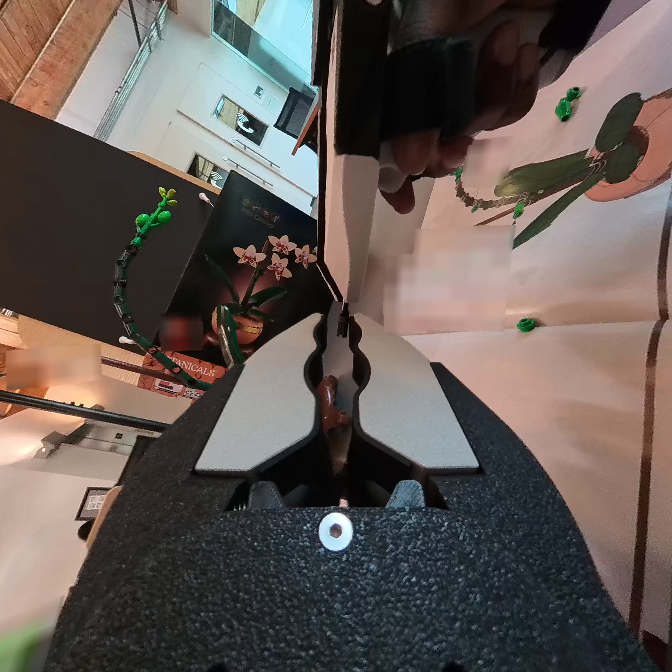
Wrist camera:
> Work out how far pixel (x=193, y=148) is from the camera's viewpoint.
165.6 inches.
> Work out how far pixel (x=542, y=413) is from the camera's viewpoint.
4.9 inches.
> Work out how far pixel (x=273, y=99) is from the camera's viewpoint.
183.9 inches.
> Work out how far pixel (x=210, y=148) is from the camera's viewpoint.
169.8 inches.
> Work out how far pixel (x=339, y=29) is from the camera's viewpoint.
3.1 inches.
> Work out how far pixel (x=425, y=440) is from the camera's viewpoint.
2.7 inches.
